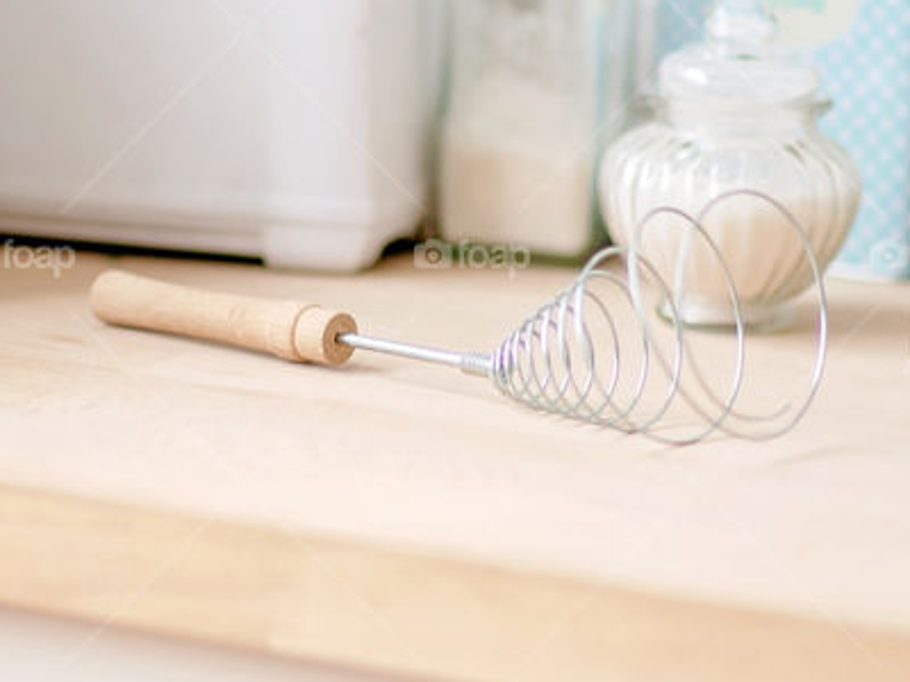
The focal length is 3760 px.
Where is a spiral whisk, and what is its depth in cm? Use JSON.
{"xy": [558, 344], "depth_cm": 132.2}
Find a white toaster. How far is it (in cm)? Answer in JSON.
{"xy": [185, 30], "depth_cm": 144.3}
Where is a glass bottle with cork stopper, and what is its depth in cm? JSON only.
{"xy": [538, 28], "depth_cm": 147.2}
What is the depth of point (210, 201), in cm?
145.5
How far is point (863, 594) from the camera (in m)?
1.113
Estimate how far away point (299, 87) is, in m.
1.435
